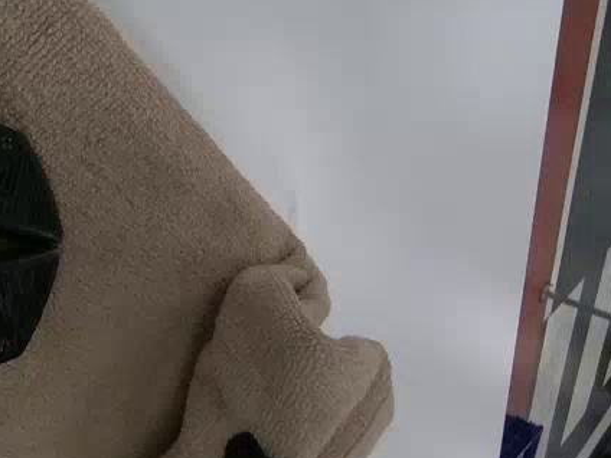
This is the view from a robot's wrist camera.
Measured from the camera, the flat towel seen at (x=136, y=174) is 221 millimetres away.
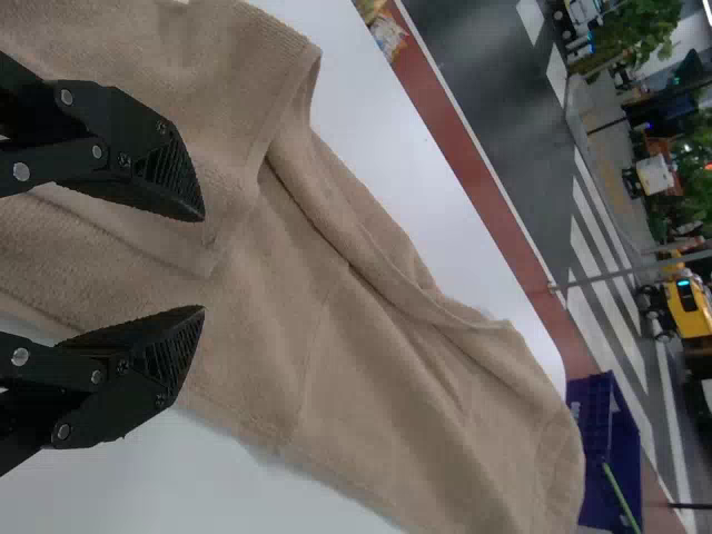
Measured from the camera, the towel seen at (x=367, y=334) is 303 millimetres away.
